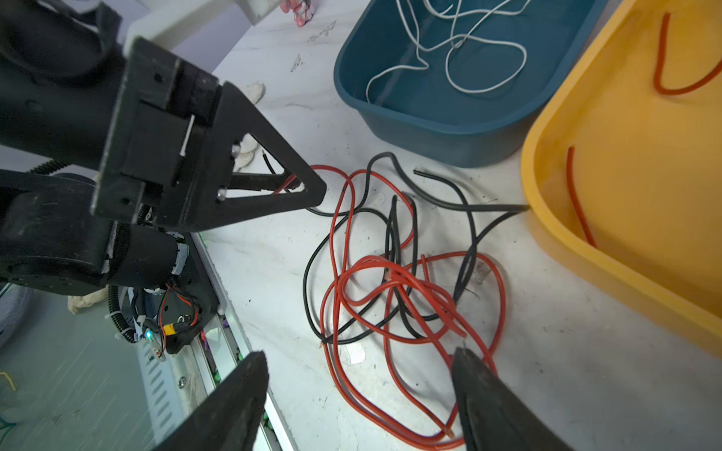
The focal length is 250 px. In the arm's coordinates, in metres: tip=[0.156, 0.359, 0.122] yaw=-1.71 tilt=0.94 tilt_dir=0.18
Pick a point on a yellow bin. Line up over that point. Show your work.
Yellow bin: at (645, 138)
Spot straight below the gripper: (412, 348)
Error right in the picture ≈ 0.165 m
Error up in the picture ≈ 0.117 m
Picture right, in the arm's axes = (cos(yaw), sin(yaw)) = (cos(-1.71), sin(-1.71)) = (-0.139, -0.990)
Picture up, in the arm's axes = (-sin(yaw), cos(yaw)) = (0.990, -0.139)
Move = error right × picture right + error up × picture up = 0.165 × (-0.139, -0.990) + 0.117 × (0.990, -0.139) = (0.093, -0.180) m
Target = tip + move = (0.156, 0.359) + (0.093, -0.180) = (0.249, 0.179) m
Distance to move = √(0.093² + (-0.180)²) = 0.203 m
Lined up before the move (within 0.02 m)? 0.203 ≥ 0.02, so no
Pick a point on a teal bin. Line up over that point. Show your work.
Teal bin: at (467, 130)
Spot straight below the gripper: (412, 348)
Error right in the picture ≈ 0.057 m
Error up in the picture ≈ 0.111 m
Picture right, in the arm's axes = (cos(yaw), sin(yaw)) = (cos(-1.71), sin(-1.71)) = (-0.139, -0.990)
Picture up, in the arm's axes = (-sin(yaw), cos(yaw)) = (0.990, -0.139)
Move = error right × picture right + error up × picture up = 0.057 × (-0.139, -0.990) + 0.111 × (0.990, -0.139) = (0.102, -0.072) m
Target = tip + move = (0.156, 0.359) + (0.102, -0.072) = (0.258, 0.287) m
Distance to move = √(0.102² + (-0.072)²) = 0.125 m
Lined up before the move (within 0.02 m)? 0.125 ≥ 0.02, so no
